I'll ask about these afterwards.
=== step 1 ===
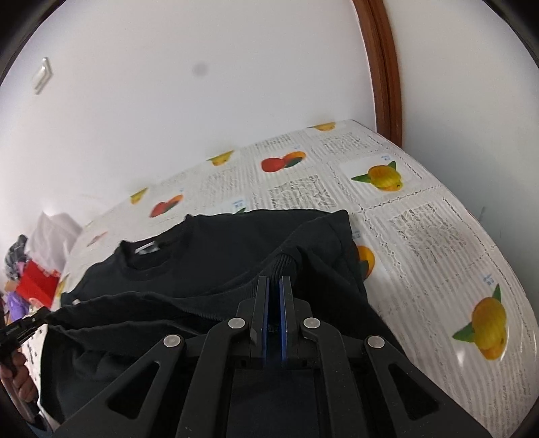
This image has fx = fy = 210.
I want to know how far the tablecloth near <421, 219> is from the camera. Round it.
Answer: about 20cm
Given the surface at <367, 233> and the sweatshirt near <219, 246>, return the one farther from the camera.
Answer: the sweatshirt near <219, 246>
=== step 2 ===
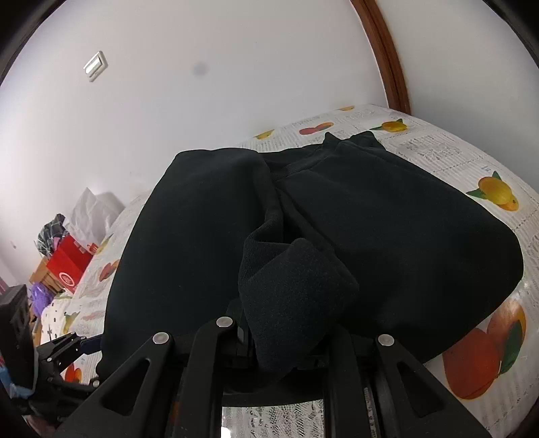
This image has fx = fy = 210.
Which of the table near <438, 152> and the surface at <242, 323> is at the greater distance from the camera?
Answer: the table near <438, 152>
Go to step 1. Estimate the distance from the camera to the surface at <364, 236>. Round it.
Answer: about 21cm
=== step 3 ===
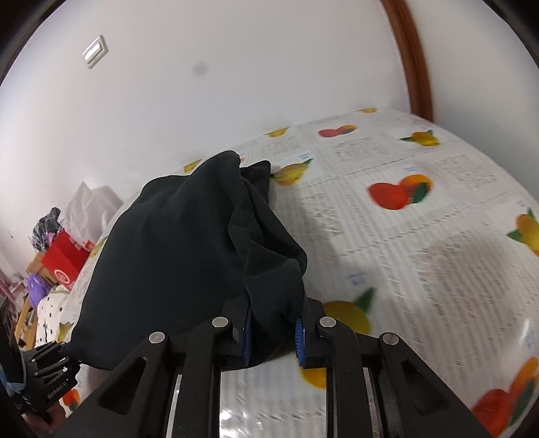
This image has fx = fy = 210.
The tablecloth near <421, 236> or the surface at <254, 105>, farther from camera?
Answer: the surface at <254, 105>
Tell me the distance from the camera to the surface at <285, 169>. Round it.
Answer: about 32cm
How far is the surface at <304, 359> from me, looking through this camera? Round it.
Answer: about 7cm
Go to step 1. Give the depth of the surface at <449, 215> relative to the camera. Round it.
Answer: about 19cm
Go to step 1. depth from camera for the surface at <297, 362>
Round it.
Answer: about 6cm
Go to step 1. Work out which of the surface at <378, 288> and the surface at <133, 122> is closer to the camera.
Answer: the surface at <378, 288>
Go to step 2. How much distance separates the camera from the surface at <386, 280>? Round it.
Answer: about 12cm
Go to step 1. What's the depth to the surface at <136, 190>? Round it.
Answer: about 47cm
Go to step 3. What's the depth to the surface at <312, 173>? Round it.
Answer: about 28cm
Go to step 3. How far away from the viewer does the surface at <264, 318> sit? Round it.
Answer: about 9cm
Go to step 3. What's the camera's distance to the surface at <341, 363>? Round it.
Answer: about 6cm
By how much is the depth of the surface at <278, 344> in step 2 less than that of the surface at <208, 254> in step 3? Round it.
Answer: 8cm
